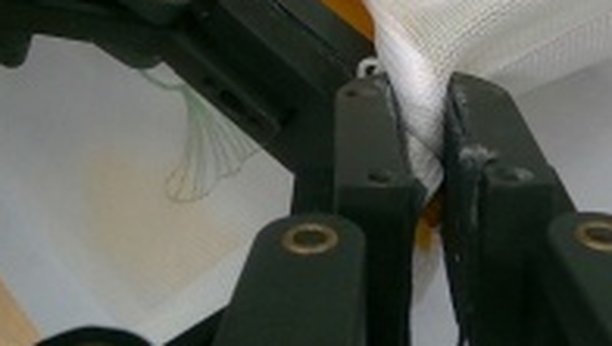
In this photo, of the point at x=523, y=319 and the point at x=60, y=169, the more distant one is the point at x=60, y=169.
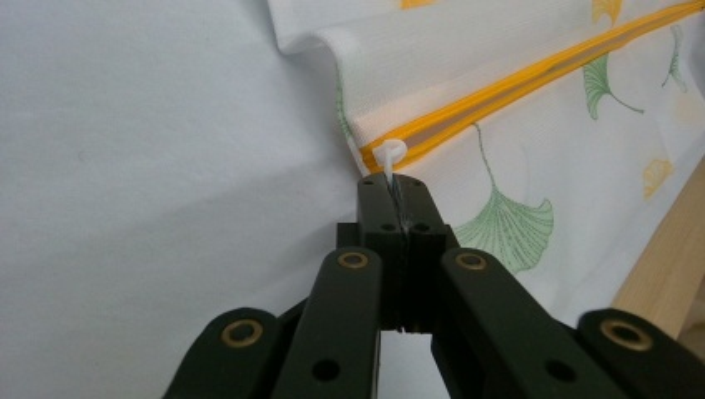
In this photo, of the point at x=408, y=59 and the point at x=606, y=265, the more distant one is the point at x=606, y=265.
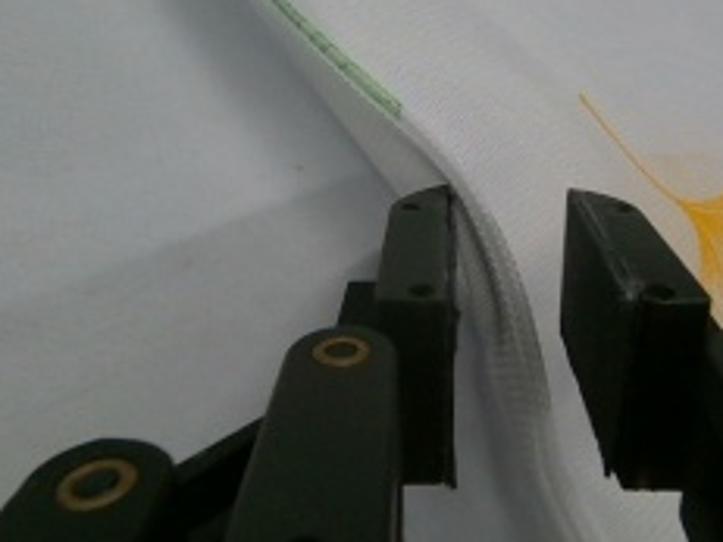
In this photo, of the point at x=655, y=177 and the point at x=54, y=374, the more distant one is the point at x=655, y=177.
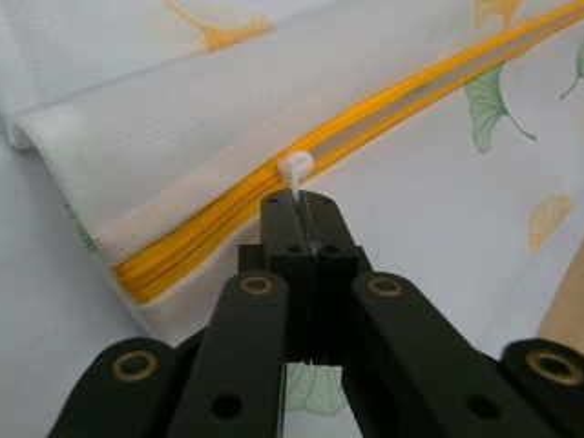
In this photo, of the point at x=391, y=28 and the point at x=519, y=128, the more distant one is the point at x=519, y=128.
